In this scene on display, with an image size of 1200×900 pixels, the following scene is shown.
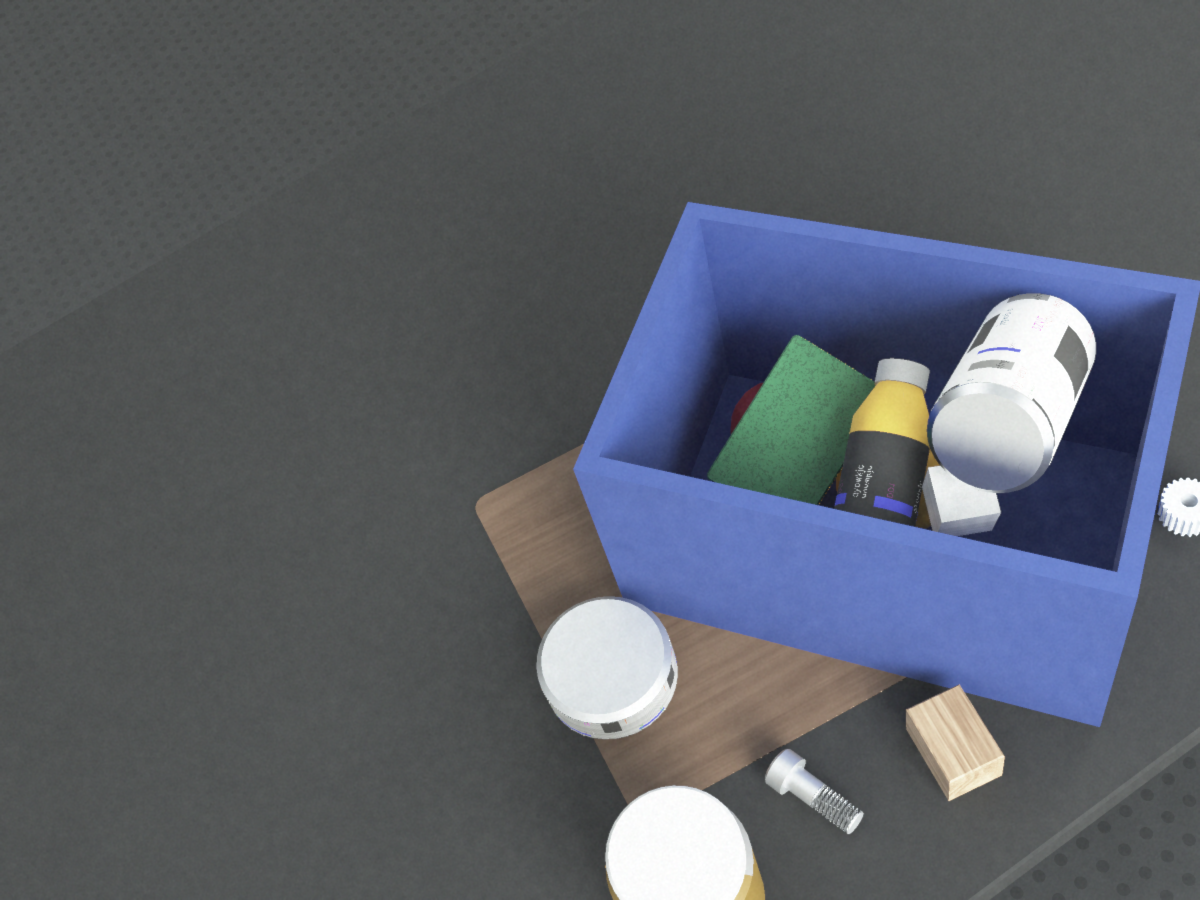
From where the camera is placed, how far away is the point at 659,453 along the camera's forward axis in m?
0.89

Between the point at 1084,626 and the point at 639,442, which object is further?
the point at 639,442

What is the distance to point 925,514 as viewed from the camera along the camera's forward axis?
0.87m

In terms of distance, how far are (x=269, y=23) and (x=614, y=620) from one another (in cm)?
204.3

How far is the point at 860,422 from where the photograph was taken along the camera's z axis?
0.82 meters

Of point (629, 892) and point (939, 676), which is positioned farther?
point (939, 676)

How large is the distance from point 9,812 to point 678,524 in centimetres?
49.4

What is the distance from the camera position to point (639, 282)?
1.07 meters

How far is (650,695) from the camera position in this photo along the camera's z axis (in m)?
0.86

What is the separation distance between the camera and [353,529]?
1003 mm

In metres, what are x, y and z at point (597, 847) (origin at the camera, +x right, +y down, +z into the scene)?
(-0.001, 0.238, 0.848)

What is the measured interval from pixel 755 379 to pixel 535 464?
6.56 inches

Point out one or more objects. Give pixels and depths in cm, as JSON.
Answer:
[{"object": "bolt", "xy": [811, 790], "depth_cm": 82.2}, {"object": "can", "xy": [1012, 394], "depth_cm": 72.1}]

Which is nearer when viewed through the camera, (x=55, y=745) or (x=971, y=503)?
(x=971, y=503)

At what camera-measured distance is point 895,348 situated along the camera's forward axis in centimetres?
91.2

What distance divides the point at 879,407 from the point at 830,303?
10.6cm

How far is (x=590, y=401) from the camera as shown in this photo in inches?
40.33

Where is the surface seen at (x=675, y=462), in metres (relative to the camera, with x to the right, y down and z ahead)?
(0.050, 0.008, 0.931)
